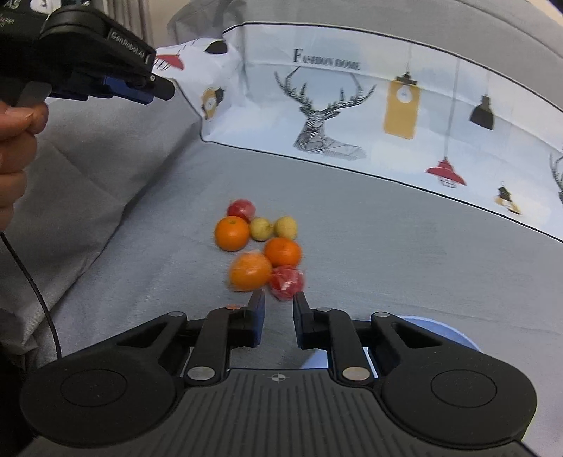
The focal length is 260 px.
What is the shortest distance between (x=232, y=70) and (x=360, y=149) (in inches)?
11.81

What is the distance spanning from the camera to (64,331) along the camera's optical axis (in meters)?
0.205

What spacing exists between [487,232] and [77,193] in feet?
1.773

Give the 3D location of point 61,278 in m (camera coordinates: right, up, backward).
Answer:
(-0.253, -0.048, -0.224)

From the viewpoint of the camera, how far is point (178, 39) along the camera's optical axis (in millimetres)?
539

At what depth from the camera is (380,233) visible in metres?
0.303

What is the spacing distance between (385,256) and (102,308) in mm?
317

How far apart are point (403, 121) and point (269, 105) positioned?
0.265 m

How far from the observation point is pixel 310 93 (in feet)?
1.497

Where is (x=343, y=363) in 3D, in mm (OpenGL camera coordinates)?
(17, -33, -62)

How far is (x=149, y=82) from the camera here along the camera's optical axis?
0.536 feet

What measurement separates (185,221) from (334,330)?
0.891 ft

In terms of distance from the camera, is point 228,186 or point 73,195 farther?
point 228,186

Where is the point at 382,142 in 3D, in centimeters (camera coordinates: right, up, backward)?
(18.3, 16.8, -42.8)

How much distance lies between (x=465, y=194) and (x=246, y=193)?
35.1 cm

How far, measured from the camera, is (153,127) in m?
0.320

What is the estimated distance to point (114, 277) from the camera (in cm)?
25.6

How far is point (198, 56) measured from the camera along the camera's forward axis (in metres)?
0.399

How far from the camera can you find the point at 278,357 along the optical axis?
0.678ft

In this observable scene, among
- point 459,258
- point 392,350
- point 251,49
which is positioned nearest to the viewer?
point 392,350

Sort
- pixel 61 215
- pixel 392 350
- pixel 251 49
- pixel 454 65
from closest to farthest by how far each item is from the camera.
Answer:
pixel 392 350 < pixel 61 215 < pixel 454 65 < pixel 251 49

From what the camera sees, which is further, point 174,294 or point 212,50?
point 212,50

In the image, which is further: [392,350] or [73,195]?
[73,195]
